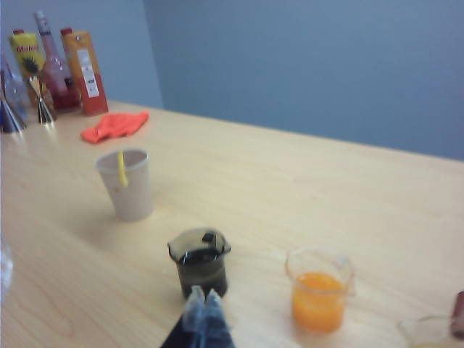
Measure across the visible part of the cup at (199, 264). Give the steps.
True span ≈ 6.6 cm
Edge pixels: (198, 228), (200, 286)
Span in the image = √((200 − 198)² + (286 − 228)²) = 58 px
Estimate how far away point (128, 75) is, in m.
2.424
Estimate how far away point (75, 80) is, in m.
0.951
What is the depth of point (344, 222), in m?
0.455
